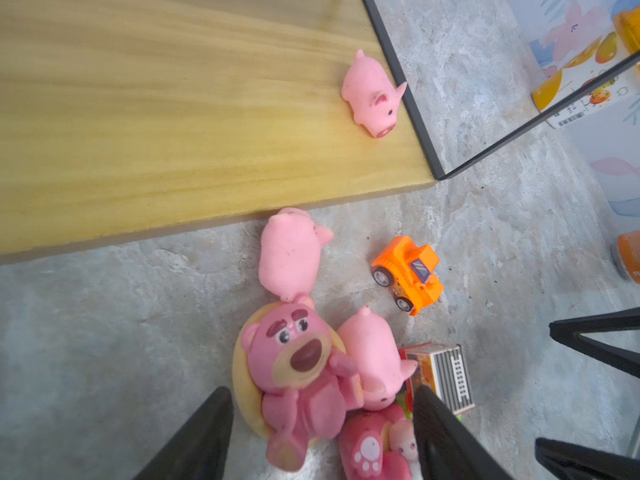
<question>Depth to the pink bear at (290, 357), please.
Options: 0.050m | 0.104m | 0.024m</question>
<answer>0.104m</answer>
<question>Say which is nearer to the lens: the spot at pixel (411, 161) or the spot at pixel (207, 389).
Options: the spot at pixel (411, 161) | the spot at pixel (207, 389)</question>
<answer>the spot at pixel (207, 389)</answer>
<question>Q: distance between the spot at pixel (315, 266) and the pink bear at (290, 357)?
Options: 0.025m | 0.007m | 0.046m | 0.014m</question>
<answer>0.046m</answer>
<question>Which one is deeper in the image, the spot at pixel (315, 266) or the spot at pixel (414, 106)?
Options: the spot at pixel (315, 266) | the spot at pixel (414, 106)</question>
<answer>the spot at pixel (414, 106)</answer>
